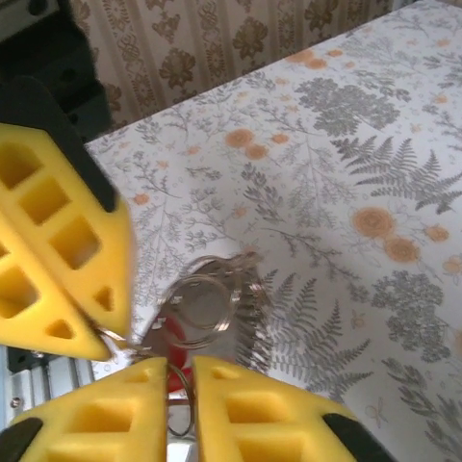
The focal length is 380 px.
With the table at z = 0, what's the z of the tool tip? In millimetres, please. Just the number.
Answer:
243
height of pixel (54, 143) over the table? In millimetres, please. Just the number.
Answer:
287
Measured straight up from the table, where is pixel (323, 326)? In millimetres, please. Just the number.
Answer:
0
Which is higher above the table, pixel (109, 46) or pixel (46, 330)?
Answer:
pixel (46, 330)
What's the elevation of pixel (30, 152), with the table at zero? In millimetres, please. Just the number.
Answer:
287
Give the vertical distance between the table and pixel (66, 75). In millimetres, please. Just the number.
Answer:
281
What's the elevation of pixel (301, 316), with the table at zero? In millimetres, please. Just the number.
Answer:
0
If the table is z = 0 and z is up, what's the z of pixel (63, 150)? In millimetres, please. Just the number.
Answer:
286
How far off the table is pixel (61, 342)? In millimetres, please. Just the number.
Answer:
258
